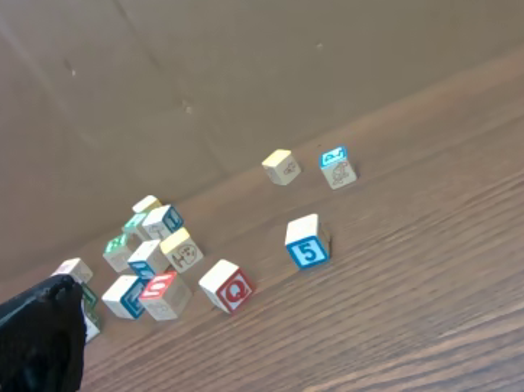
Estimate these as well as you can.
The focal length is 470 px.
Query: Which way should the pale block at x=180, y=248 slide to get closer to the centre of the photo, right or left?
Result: Right
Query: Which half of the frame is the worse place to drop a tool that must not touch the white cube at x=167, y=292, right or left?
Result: Left
